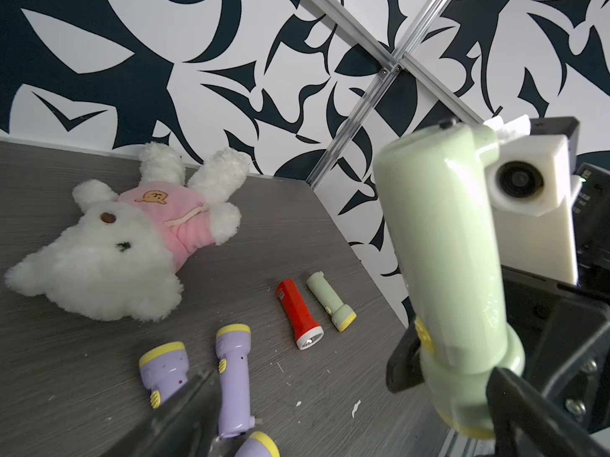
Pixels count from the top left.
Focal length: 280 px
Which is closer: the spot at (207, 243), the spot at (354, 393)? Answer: The spot at (207, 243)
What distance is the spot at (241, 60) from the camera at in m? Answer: 0.585 meters
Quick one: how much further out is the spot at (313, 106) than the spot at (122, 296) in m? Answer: 0.416 meters
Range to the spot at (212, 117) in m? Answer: 0.646 meters
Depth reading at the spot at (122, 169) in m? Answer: 0.563 meters
